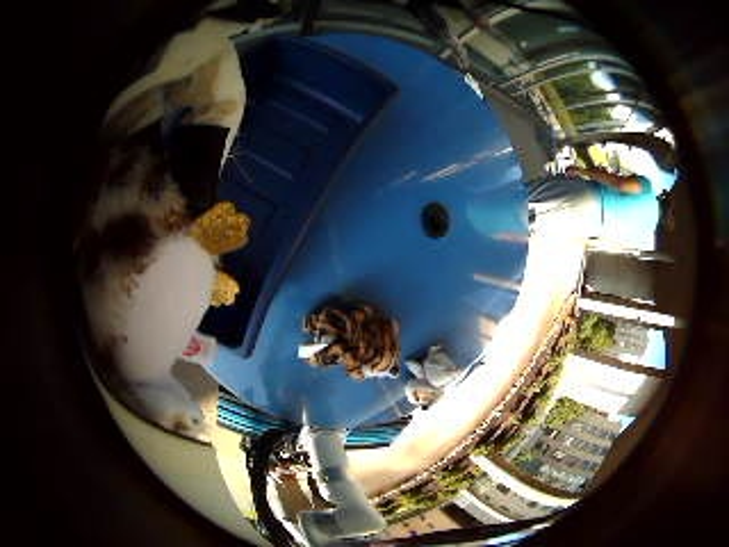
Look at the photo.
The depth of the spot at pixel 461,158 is 14 inches.
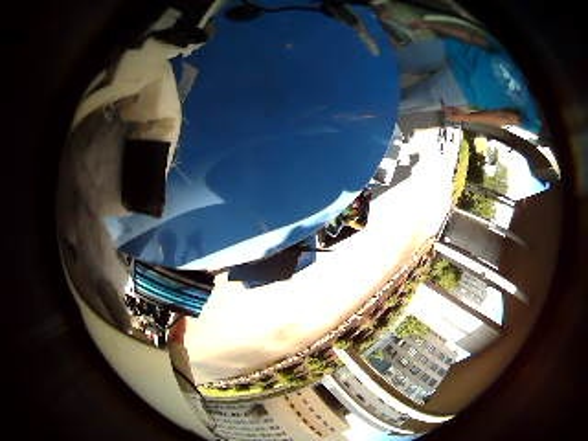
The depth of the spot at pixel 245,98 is 7 inches.
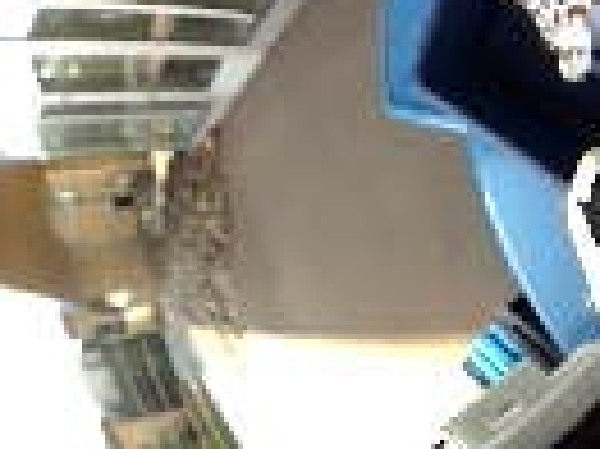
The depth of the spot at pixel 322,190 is 90 inches.
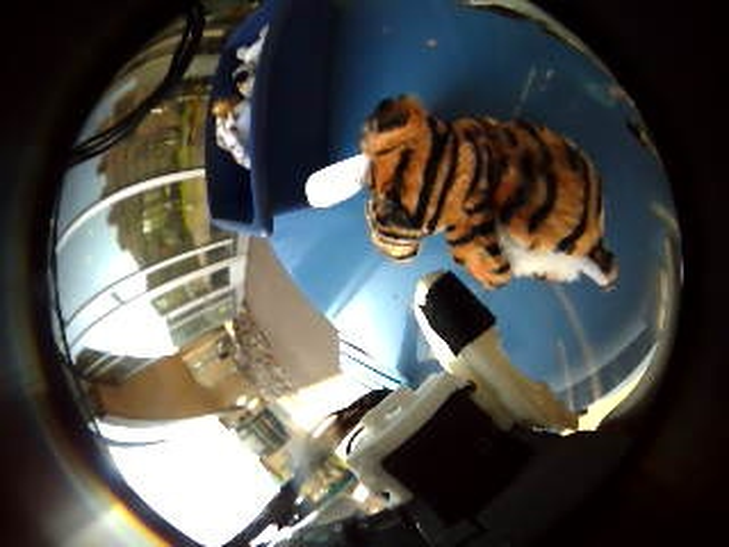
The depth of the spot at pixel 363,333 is 10 inches.
